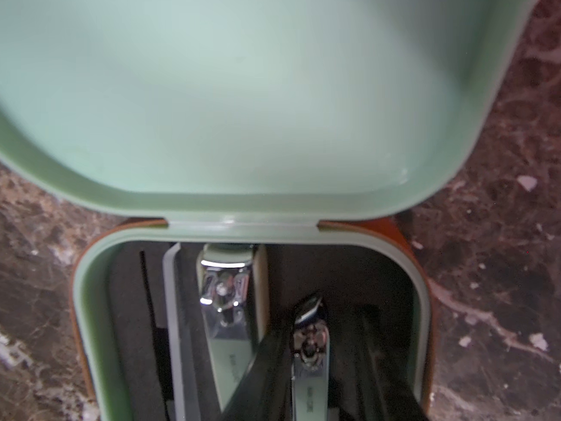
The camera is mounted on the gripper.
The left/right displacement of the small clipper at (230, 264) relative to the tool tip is 25 mm left.
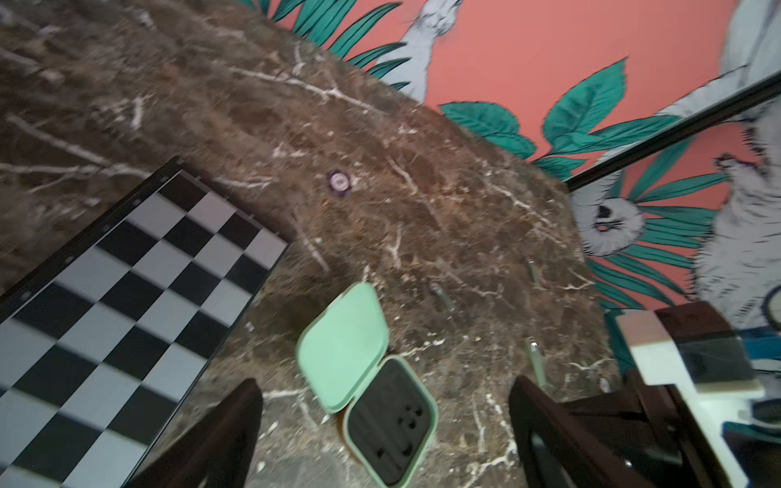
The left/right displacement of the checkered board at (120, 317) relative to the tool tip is 213 mm left.
